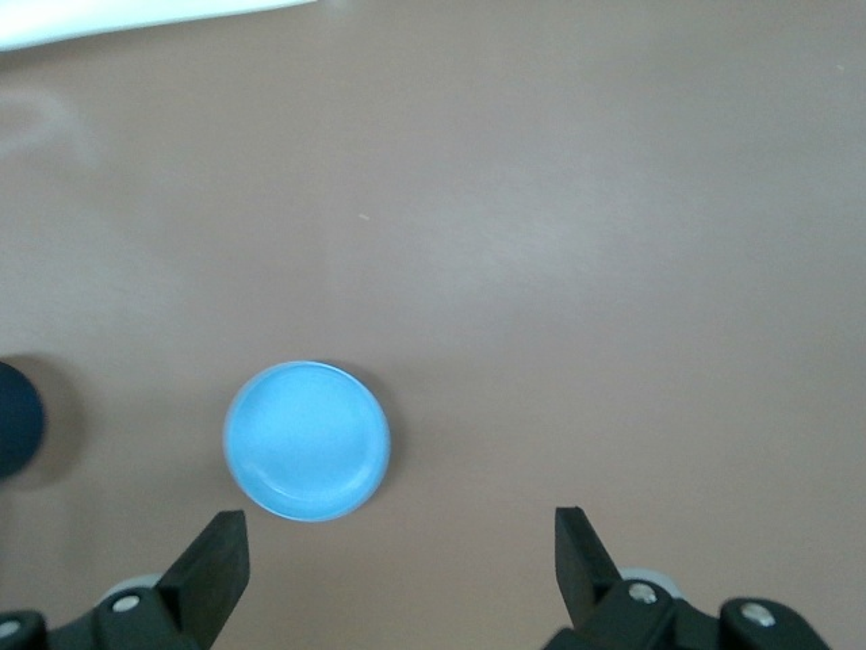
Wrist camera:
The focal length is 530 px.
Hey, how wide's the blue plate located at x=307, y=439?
approx. 20.6 centimeters
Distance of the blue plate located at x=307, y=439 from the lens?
approx. 65.6 centimeters
